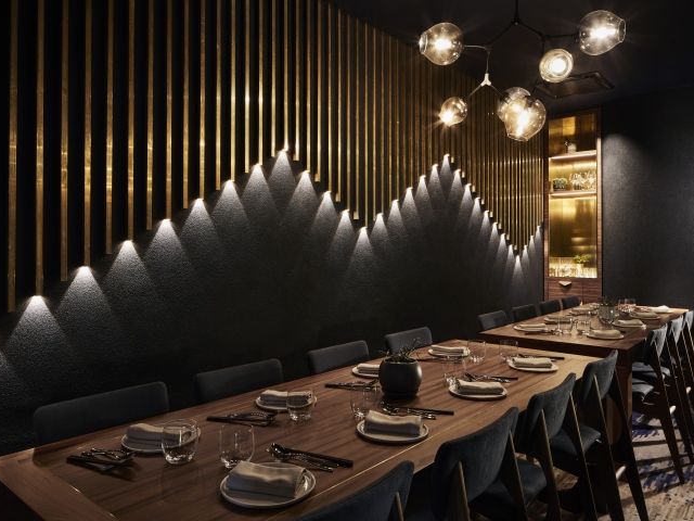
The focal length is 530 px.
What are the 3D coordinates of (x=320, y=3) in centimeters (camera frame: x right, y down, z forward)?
(-21, -207, 430)

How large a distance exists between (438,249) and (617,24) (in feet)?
10.2

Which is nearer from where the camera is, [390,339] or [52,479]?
[52,479]

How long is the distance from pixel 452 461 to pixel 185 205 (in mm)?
2375

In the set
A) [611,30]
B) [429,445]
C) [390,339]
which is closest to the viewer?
[429,445]

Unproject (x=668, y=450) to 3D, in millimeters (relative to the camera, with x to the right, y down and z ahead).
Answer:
(2433, 1440, 4040)

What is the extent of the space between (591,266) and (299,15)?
5.63 meters

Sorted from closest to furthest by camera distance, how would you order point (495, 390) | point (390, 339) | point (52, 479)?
point (52, 479) → point (495, 390) → point (390, 339)

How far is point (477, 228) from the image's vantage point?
6398mm

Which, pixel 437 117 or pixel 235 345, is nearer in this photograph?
pixel 235 345

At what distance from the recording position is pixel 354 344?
3.31m

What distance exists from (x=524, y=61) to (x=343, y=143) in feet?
7.61

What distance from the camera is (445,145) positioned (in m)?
5.79

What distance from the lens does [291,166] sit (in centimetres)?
408

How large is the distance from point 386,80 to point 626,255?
428 centimetres

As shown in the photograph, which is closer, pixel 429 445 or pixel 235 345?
pixel 429 445

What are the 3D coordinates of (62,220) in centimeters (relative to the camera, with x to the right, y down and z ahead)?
(-148, -21, 278)

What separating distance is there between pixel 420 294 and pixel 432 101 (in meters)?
2.01

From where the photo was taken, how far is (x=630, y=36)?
5017 mm

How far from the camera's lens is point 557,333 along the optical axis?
3995 millimetres

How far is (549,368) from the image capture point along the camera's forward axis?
2.81 meters

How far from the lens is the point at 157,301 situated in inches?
128

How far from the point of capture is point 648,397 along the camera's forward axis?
161 inches
